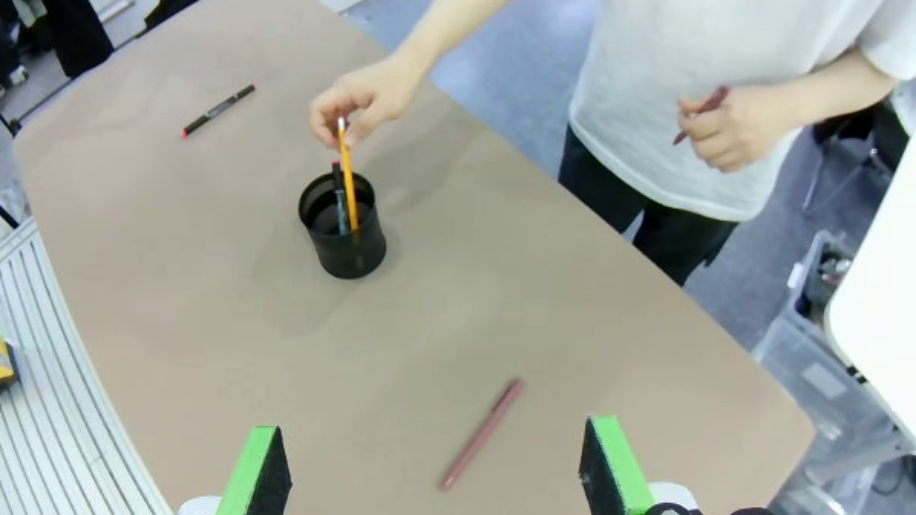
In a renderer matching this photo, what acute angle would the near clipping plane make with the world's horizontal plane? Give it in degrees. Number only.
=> 29
